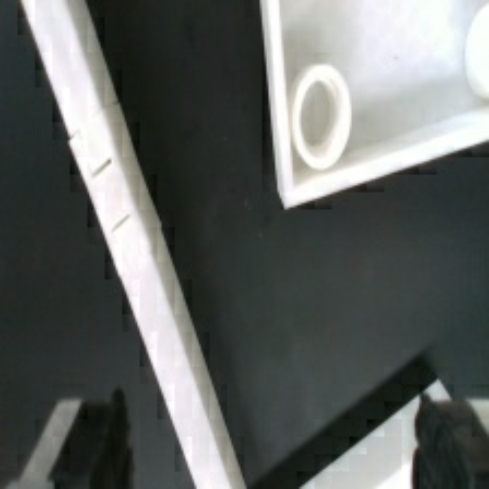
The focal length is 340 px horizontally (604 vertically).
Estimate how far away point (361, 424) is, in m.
0.26
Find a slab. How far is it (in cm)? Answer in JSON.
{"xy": [394, 88], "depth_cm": 21.6}
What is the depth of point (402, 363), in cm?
25.2
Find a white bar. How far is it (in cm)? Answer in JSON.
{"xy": [132, 241], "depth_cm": 19.9}
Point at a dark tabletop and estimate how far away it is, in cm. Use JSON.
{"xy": [306, 328], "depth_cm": 24.4}
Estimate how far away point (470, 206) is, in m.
0.24
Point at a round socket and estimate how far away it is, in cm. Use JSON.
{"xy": [324, 114], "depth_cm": 21.5}
